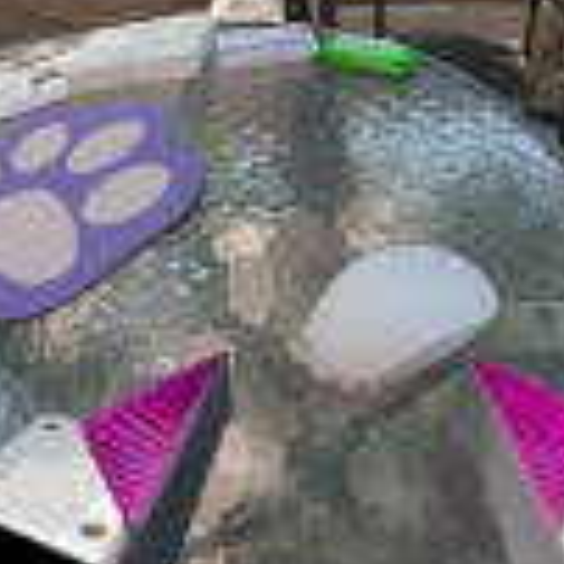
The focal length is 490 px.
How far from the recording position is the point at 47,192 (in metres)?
0.347

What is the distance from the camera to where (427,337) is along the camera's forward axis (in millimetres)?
209

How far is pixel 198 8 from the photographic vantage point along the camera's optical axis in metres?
2.837

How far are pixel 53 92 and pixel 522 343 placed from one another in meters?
0.511

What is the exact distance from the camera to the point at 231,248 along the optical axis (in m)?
0.295

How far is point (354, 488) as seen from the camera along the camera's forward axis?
0.638 ft

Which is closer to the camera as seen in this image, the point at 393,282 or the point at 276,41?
the point at 393,282

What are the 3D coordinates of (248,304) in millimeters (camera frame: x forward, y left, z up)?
(267, 18, -13)

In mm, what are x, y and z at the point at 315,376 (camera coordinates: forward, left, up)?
(234, -15, -46)

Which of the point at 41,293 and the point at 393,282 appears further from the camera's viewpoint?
the point at 41,293

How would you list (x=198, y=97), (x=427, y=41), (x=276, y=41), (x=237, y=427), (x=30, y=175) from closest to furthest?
(x=237, y=427), (x=30, y=175), (x=198, y=97), (x=276, y=41), (x=427, y=41)

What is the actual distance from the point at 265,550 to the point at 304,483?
36mm

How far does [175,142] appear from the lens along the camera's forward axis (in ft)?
1.244

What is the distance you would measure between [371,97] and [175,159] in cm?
18.0

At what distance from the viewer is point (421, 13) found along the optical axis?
192.5 centimetres

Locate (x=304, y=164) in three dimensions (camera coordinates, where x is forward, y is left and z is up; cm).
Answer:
(34.4, -1.5, 8.4)

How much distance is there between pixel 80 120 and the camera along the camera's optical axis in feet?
1.370

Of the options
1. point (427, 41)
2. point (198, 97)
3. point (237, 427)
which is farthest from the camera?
point (427, 41)

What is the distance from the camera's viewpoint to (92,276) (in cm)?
28.5

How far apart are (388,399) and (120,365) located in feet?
0.443

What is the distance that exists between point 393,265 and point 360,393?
63 mm

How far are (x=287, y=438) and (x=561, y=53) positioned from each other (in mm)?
2701

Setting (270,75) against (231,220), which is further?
(270,75)
